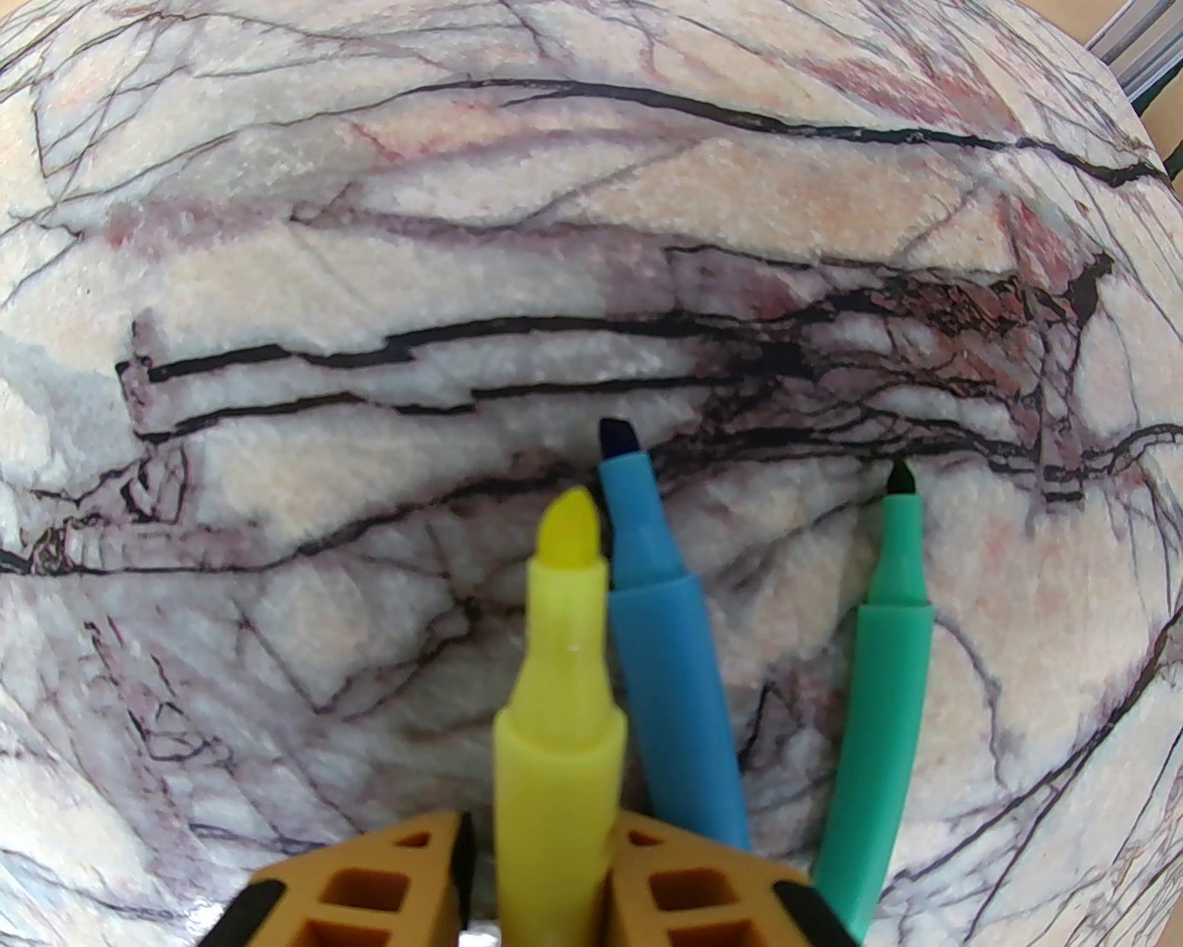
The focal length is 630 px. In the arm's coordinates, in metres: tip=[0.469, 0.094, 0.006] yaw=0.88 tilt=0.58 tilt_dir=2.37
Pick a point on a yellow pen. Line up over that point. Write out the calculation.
Yellow pen: pixel (560, 886)
Where the gripper would land: (547, 787)
Gap right in the image ~ 0.000 m
Gap up in the image ~ -0.003 m
Image right, in the arm's axes = (cos(yaw), sin(yaw)) = (cos(0.88), sin(0.88)) = (0.637, 0.771)
Image up, in the arm's axes = (-sin(yaw), cos(yaw)) = (-0.771, 0.637)
Move = gap right * image right + gap up * image up = 0.000 * (0.637, 0.771) + (-0.003) * (-0.771, 0.637) = (0.002, -0.002) m
Goal = tip + move = (0.469, 0.094) + (0.002, -0.002) = (0.471, 0.092) m
Length of the move = sqrt(0.002**2 + (-0.002)**2) = 0.003 m
Already lined up (within 0.02 m)? 0.003 < 0.02, so yes
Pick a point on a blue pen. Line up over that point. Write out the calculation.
Blue pen: pixel (659, 620)
Where the gripper would land: (547, 787)
Gap right in the image ~ 0.015 m
Gap up in the image ~ 0.028 m
Image right, in the arm's axes = (cos(yaw), sin(yaw)) = (cos(0.88), sin(0.88)) = (0.637, 0.771)
Image up, in the arm's axes = (-sin(yaw), cos(yaw)) = (-0.771, 0.637)
Move = gap right * image right + gap up * image up = 0.015 * (0.637, 0.771) + 0.028 * (-0.771, 0.637) = (-0.012, 0.029) m
Goal = tip + move = (0.469, 0.094) + (-0.012, 0.029) = (0.457, 0.123) m
Length of the move = sqrt((-0.012)**2 + 0.029**2) = 0.031 m
Already lined up (within 0.02 m)? 0.031 >= 0.02, so no
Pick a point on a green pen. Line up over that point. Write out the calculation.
Green pen: pixel (893, 639)
Where the gripper would land: (547, 787)
Gap right in the image ~ 0.059 m
Gap up in the image ~ 0.021 m
Image right, in the arm's axes = (cos(yaw), sin(yaw)) = (cos(0.88), sin(0.88)) = (0.637, 0.771)
Image up, in the arm's axes = (-sin(yaw), cos(yaw)) = (-0.771, 0.637)
Move = gap right * image right + gap up * image up = 0.059 * (0.637, 0.771) + 0.021 * (-0.771, 0.637) = (0.021, 0.059) m
Goal = tip + move = (0.469, 0.094) + (0.021, 0.059) = (0.490, 0.153) m
Length of the move = sqrt(0.021**2 + 0.059**2) = 0.063 m
Already lined up (within 0.02 m)? 0.063 >= 0.02, so no
